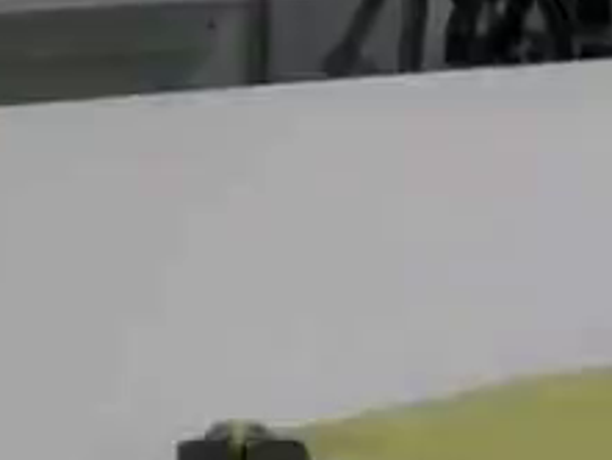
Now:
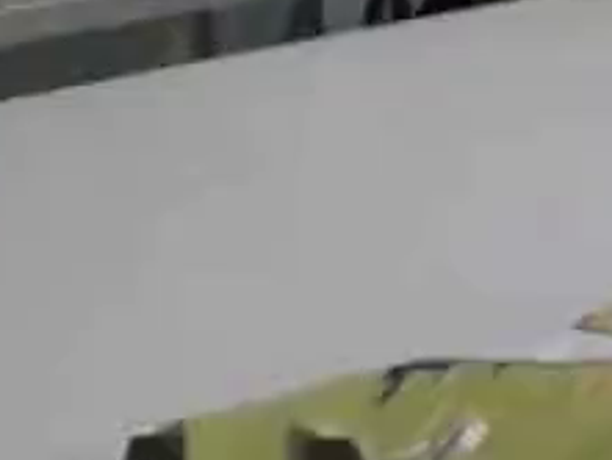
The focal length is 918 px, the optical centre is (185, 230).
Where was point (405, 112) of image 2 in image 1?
out of view
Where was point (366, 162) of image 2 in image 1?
[600, 286]
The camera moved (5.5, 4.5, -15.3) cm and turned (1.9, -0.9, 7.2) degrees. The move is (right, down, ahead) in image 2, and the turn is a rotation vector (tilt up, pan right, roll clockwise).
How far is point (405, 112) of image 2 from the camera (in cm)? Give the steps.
In image 1: out of view, so can't triangulate
Depth: about 50.2 cm
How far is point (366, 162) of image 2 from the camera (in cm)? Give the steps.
In image 1: (600, 286)
Lens distortion: small
Without the rotation = (600, 286) rotated by (-1.9, 0.9, -7.2) degrees = (624, 263)
Disparity in x = 624 - 366 = 258 px
Pixels from centre = 624 - 185 = 439 px
Depth = (focal length * move right - pixels from centre * move ahead) / disparity = (918 * 5.5 - 439 * (-15.3)) / 258 = (5049 - (-6716.7)) / 258 = 11765.7 / 258 = 45.6 cm
